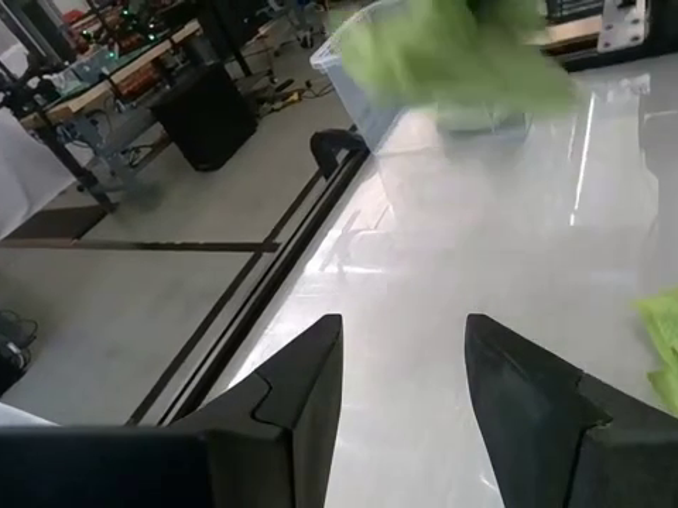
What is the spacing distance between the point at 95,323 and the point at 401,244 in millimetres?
2496

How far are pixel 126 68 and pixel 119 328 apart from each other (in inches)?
72.62

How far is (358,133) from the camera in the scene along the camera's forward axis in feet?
2.102

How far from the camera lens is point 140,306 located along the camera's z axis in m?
2.440

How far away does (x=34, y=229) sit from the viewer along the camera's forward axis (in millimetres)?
4292

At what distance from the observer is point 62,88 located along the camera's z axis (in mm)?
3212

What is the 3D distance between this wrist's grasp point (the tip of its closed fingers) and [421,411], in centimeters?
23.6

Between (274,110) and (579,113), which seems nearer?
(579,113)

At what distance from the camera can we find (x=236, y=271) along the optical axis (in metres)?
2.297

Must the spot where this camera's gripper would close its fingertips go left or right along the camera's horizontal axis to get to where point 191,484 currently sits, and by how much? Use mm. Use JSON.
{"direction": "left", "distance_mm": 28}

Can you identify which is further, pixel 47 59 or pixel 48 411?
pixel 47 59

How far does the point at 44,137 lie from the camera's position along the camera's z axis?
11.032 feet

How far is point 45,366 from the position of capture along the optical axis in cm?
240.8

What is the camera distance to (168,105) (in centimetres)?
320.2

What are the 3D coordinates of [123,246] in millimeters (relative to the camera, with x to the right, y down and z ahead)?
(-1442, -51, 3165)

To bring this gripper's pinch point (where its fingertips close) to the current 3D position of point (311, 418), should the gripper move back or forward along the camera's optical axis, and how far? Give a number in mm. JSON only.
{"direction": "back", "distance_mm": 41}

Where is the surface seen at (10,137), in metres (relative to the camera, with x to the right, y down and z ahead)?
(-2.476, -0.881, 3.605)

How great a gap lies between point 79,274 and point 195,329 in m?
1.483

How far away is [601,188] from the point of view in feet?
1.327

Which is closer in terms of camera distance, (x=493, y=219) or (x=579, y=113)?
(x=493, y=219)

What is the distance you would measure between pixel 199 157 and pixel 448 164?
124.89 inches

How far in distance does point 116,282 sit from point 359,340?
272.6 centimetres

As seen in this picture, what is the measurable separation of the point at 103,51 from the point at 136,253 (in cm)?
146.9

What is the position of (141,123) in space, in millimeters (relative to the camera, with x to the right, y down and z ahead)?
(-1424, -949, 3418)

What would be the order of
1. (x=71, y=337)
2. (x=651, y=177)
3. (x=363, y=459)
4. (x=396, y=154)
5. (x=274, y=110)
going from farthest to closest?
(x=274, y=110) → (x=71, y=337) → (x=396, y=154) → (x=651, y=177) → (x=363, y=459)

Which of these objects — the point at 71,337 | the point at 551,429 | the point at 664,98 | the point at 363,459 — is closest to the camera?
the point at 551,429

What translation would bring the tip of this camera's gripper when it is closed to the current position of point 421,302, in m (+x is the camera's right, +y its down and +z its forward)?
(0.056, 0.023, 0.291)
